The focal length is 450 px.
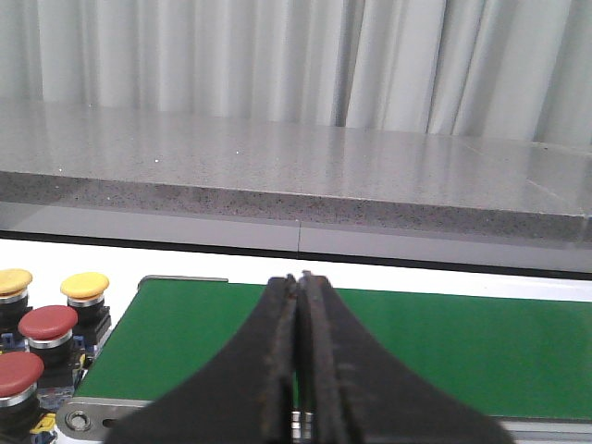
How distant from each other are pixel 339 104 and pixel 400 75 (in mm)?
147

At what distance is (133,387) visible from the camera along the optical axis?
283 mm

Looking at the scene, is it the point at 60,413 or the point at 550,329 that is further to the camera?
the point at 550,329

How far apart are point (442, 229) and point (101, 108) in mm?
853

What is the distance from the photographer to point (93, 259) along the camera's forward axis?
0.586 meters

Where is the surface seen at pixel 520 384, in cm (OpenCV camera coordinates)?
(15.3, 12.5, 31.3)

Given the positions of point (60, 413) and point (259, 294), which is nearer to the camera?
point (60, 413)

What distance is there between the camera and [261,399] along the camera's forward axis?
6.3 cm

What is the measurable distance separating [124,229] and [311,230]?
25.6 centimetres

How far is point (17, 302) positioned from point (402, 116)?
855 mm

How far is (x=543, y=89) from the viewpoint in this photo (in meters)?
1.026

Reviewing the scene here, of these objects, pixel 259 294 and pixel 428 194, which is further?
pixel 428 194

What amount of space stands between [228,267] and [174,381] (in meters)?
0.302

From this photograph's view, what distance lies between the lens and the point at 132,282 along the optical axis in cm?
53.8

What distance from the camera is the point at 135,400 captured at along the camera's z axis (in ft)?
0.889

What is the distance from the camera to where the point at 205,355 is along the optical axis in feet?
1.037

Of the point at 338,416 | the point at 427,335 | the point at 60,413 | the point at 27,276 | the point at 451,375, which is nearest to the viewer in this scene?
the point at 338,416

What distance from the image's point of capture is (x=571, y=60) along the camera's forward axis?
1031 millimetres

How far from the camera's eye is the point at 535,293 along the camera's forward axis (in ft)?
1.947

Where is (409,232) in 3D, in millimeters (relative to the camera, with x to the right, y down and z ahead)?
(154, 43, 623)

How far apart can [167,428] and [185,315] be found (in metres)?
0.320

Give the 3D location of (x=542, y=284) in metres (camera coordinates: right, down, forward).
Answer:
(0.334, 0.113, 0.621)

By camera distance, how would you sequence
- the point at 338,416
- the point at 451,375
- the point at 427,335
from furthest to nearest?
the point at 427,335 > the point at 451,375 > the point at 338,416
